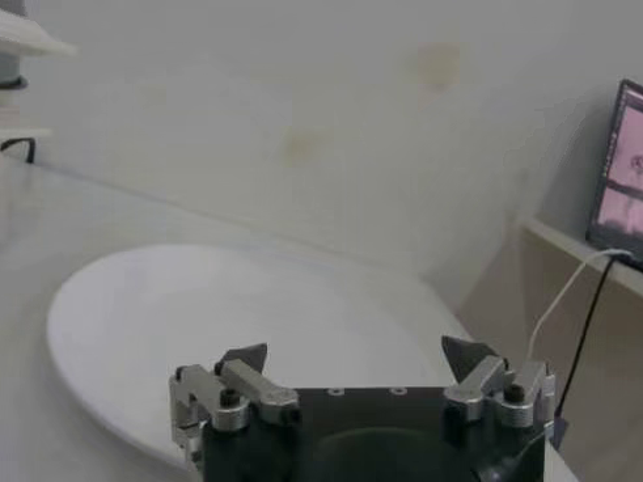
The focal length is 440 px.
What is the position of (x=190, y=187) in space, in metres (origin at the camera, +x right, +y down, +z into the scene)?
(-0.192, -0.078, 0.647)

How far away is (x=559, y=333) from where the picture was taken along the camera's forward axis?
0.818 m

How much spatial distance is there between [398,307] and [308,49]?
0.376 meters

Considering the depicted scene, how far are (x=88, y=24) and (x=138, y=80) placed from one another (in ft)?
0.279

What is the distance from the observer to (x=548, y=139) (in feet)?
2.268

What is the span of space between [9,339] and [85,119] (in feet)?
1.309

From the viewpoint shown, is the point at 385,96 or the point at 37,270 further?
the point at 385,96

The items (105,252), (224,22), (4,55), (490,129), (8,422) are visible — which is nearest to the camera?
(8,422)

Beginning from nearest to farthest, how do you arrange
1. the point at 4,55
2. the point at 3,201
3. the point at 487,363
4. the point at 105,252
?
the point at 487,363 → the point at 4,55 → the point at 3,201 → the point at 105,252

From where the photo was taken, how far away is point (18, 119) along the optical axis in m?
0.299

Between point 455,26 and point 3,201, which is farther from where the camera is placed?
point 455,26

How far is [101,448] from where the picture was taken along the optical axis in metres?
0.239

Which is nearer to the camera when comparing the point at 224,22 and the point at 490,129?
the point at 224,22

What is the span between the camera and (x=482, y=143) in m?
0.680

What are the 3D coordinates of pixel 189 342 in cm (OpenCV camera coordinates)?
(-10.5, 8.1, 35.0)

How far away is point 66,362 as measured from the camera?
260 mm

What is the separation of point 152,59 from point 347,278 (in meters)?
0.395

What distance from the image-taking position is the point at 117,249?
1.526 ft

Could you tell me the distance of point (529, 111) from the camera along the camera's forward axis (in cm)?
67.2

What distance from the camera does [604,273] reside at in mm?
517

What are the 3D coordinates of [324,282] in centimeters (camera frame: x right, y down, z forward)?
(0.4, 5.2, 54.5)

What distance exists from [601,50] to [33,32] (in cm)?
73.9

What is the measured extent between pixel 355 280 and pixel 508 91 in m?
0.376
